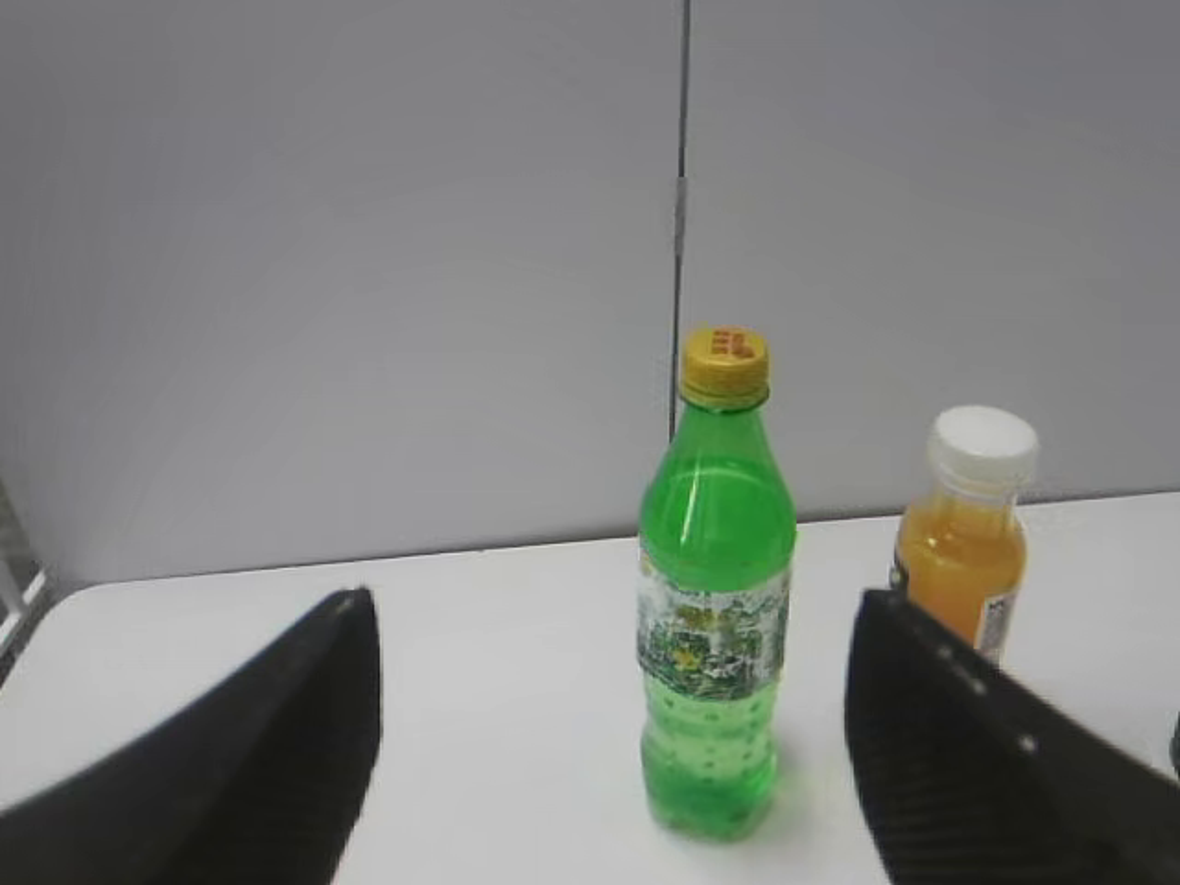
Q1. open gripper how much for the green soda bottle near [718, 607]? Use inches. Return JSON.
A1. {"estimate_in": 2.3}

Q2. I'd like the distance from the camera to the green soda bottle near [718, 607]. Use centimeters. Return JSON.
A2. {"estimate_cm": 34.5}

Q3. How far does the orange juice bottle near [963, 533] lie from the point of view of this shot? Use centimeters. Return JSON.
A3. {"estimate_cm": 38.2}

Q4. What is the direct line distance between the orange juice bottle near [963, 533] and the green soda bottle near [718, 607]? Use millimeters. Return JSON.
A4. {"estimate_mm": 116}

